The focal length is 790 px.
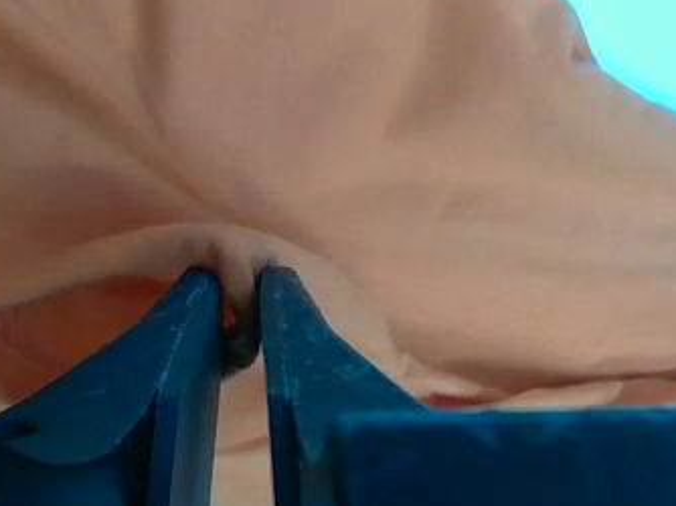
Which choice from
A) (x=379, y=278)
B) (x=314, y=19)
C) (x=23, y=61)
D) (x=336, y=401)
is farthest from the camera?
(x=379, y=278)

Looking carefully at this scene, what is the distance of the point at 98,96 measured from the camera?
16.3 cm

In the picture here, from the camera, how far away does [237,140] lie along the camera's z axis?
0.184 m

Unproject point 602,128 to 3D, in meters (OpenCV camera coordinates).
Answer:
(0.074, -0.035, 0.228)

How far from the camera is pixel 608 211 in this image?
24.8cm

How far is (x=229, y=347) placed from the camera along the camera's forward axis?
0.533 feet

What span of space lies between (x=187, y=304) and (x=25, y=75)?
63mm

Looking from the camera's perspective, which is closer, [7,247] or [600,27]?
[7,247]

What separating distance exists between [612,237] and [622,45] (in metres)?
0.060

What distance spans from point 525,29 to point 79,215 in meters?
0.117

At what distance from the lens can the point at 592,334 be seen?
0.888 ft

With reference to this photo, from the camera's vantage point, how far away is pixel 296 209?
200mm

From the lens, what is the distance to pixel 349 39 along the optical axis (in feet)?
0.609

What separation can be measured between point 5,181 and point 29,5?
38 mm

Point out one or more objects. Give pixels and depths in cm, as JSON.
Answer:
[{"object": "orange cloth", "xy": [128, 98], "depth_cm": 16.7}]

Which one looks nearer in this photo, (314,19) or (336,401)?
(336,401)

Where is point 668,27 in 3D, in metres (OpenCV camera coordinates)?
(0.096, -0.066, 0.234)

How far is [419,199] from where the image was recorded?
21.8cm
